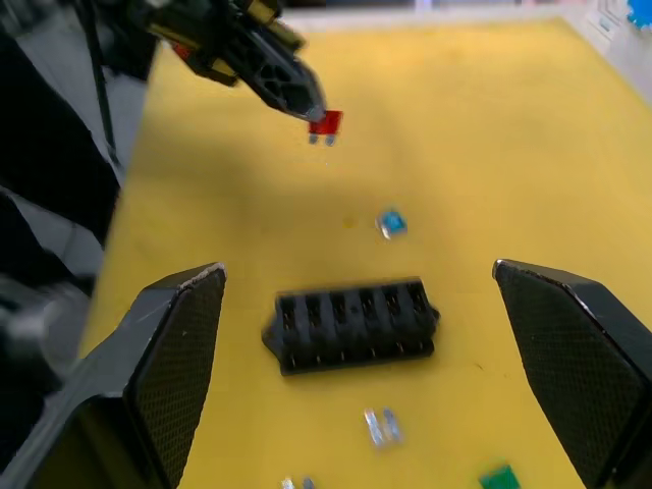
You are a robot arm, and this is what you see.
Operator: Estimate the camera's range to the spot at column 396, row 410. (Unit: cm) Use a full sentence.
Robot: In camera coordinates, the spot at column 396, row 410 has a depth of 22.6 cm.
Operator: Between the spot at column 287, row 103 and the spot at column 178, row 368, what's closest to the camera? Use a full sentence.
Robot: Of the spot at column 287, row 103 and the spot at column 178, row 368, the camera is closer to the spot at column 178, row 368.
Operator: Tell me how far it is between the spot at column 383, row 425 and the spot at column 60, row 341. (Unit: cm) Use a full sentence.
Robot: The real-world distance between the spot at column 383, row 425 and the spot at column 60, row 341 is approximately 32.4 cm.
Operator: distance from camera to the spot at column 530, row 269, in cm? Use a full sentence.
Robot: Judging by eye, the spot at column 530, row 269 is 8.9 cm from the camera.
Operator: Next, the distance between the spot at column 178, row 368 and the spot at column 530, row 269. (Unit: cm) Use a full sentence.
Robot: A string stretched from the spot at column 178, row 368 to the spot at column 530, row 269 would measure 7.7 cm.
